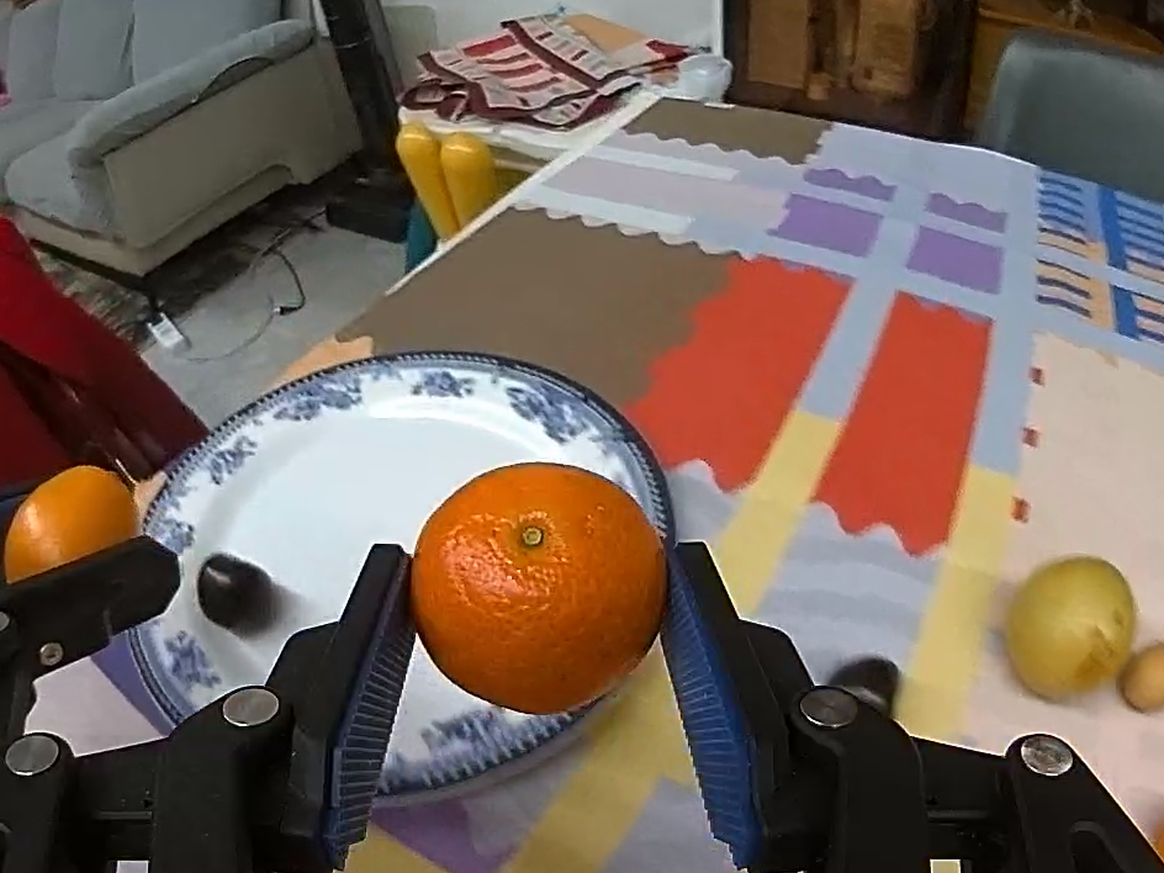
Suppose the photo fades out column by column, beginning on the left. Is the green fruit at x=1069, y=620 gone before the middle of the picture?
no
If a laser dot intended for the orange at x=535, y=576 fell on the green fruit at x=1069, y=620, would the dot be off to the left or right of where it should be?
right
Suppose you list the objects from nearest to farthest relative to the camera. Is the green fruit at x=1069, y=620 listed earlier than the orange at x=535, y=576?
no
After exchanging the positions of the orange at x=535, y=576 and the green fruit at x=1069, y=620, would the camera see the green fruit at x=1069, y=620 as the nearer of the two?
yes
